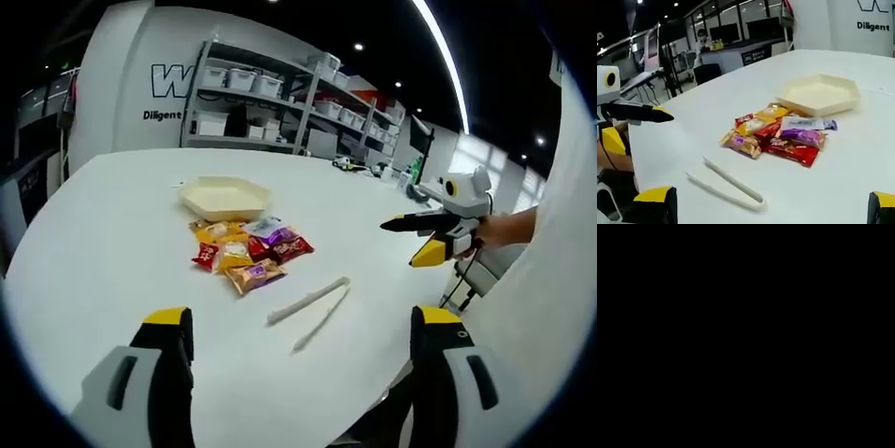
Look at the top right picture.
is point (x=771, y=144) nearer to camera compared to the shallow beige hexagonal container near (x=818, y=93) Yes
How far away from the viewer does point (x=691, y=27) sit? 510.7 centimetres
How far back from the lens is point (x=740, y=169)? 26.0 centimetres
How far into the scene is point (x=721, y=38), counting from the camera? 278.9 centimetres
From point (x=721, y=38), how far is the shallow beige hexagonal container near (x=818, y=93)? 274.2 centimetres
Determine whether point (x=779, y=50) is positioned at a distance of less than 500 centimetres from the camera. Yes
